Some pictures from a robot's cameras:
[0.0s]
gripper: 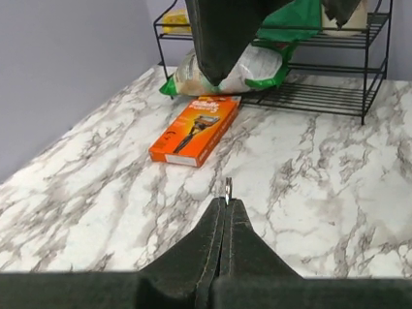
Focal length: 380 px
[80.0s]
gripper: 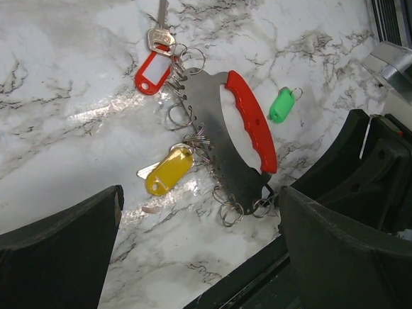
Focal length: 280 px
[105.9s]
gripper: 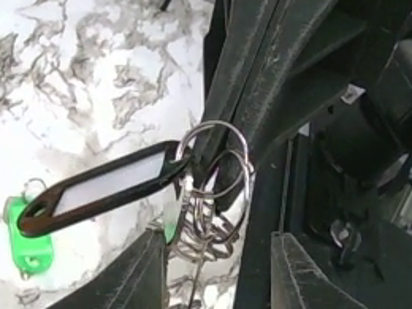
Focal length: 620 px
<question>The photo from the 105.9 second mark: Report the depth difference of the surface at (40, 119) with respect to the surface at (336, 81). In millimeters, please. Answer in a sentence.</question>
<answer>Along the viewing axis, the surface at (40, 119) lies beyond the surface at (336, 81) by 220 millimetres.</answer>
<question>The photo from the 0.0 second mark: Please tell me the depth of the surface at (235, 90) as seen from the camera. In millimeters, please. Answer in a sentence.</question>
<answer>Seen from the camera, the surface at (235, 90) lies at a depth of 768 millimetres.</answer>
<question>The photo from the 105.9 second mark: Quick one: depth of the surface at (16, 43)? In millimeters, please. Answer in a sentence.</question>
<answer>The surface at (16, 43) lies at roughly 453 millimetres from the camera.</answer>
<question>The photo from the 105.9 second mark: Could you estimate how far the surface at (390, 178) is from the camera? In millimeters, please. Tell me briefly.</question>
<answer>The scene depth at the surface at (390, 178) is 539 millimetres.</answer>
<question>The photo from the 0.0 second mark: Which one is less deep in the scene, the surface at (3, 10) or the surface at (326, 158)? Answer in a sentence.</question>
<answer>When the surface at (3, 10) and the surface at (326, 158) are compared by distance to the camera, the closer is the surface at (326, 158).</answer>
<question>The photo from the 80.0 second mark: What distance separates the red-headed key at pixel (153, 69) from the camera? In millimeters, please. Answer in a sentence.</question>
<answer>The camera sees the red-headed key at pixel (153, 69) at a depth of 234 millimetres.</answer>
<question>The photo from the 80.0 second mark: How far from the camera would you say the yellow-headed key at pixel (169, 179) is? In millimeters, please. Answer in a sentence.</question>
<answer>Looking through the camera, the yellow-headed key at pixel (169, 179) is about 231 millimetres away.</answer>
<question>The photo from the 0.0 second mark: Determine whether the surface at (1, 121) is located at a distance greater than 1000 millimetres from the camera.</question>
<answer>no</answer>
